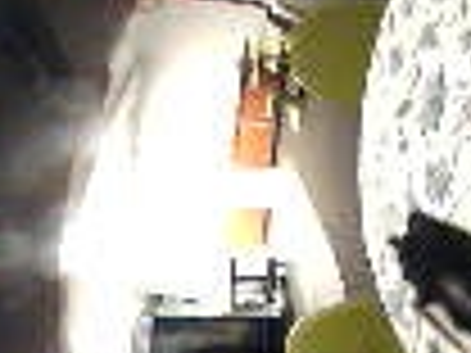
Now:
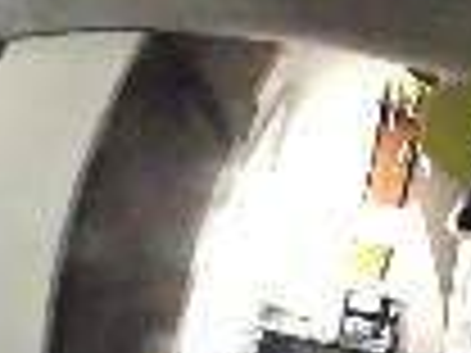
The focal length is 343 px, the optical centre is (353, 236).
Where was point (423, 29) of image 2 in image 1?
out of view
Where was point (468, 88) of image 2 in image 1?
[345, 9]
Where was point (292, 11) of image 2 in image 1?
out of view
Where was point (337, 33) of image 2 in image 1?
out of view
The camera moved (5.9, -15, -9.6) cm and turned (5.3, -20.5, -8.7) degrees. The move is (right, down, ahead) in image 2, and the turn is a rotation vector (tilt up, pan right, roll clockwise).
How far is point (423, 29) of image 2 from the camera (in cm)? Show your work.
Match in image 1: out of view, so can't triangulate
Depth by eye ≈ 143.8 cm
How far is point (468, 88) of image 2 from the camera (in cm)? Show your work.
Match in image 1: (345, 9)
Lens distortion: too large to triangulate
Depth by eye ≈ 134.7 cm
